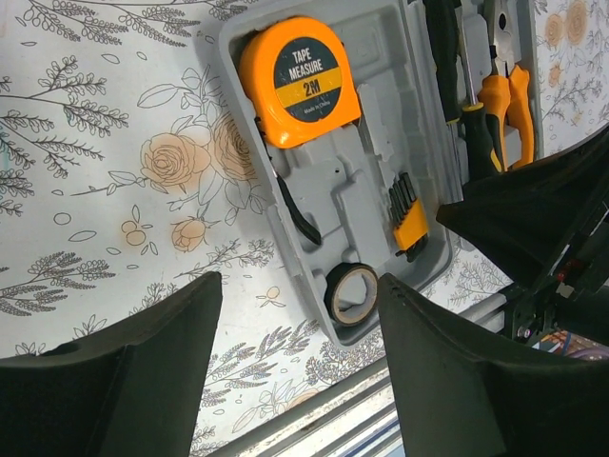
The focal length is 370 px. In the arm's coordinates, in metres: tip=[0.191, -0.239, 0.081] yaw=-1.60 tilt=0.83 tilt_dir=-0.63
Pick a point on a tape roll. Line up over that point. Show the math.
Tape roll: pixel (352, 290)
Spot straight below the gripper: (230, 242)
Gap right in the picture ≈ 0.077 m
Gap up in the picture ≈ -0.040 m
Picture right, in the arm's axes = (cos(yaw), sin(yaw)) = (cos(-1.60), sin(-1.60)) = (-0.029, -1.000)
Picture up, in the arm's axes = (-sin(yaw), cos(yaw)) = (1.000, -0.029)
Move = gap right · picture right + gap up · picture up = 0.077 · (-0.029, -1.000) + (-0.040) · (1.000, -0.029) = (-0.042, -0.076) m
Target = tip + move = (0.191, -0.239) + (-0.042, -0.076) = (0.149, -0.315) m
Length of the move = √((-0.042)² + (-0.076)²) = 0.087 m
Lined up already (within 0.02 m)? 0.087 ≥ 0.02, so no
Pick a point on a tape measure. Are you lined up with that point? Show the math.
Tape measure: pixel (295, 71)
Spot straight below the gripper: (230, 242)
Gap right in the picture ≈ 0.025 m
Gap up in the picture ≈ 0.089 m
Picture right, in the arm's axes = (cos(yaw), sin(yaw)) = (cos(-1.60), sin(-1.60)) = (-0.029, -1.000)
Picture up, in the arm's axes = (-sin(yaw), cos(yaw)) = (1.000, -0.029)
Move = gap right · picture right + gap up · picture up = 0.025 · (-0.029, -1.000) + 0.089 · (1.000, -0.029) = (0.088, -0.028) m
Target = tip + move = (0.191, -0.239) + (0.088, -0.028) = (0.279, -0.267) m
Length of the move = √(0.088² + (-0.028)²) = 0.092 m
Lined up (within 0.02 m)? 0.092 ≥ 0.02, so no
